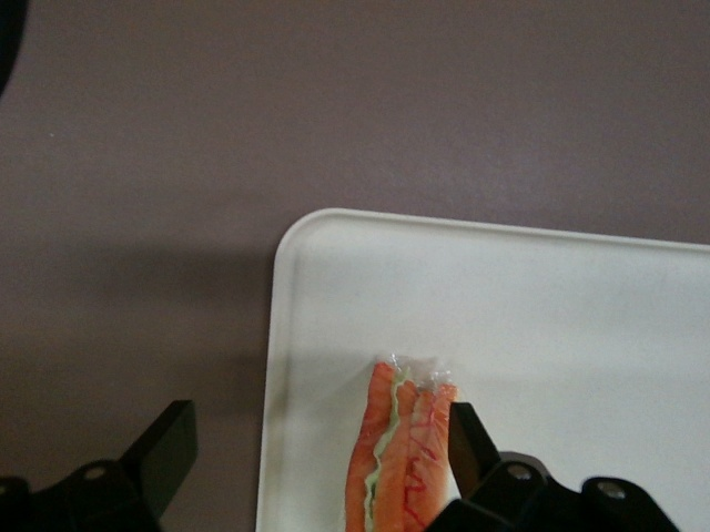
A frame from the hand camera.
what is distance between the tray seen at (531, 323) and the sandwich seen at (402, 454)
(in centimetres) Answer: 11.6 cm
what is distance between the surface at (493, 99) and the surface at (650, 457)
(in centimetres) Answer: 24.4 cm
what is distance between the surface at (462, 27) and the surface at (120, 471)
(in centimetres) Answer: 26.1 cm
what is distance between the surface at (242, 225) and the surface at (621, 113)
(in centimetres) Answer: 23.1 cm
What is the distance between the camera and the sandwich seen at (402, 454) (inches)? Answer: 8.0 in
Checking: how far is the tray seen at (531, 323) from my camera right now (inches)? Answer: 10.2 in
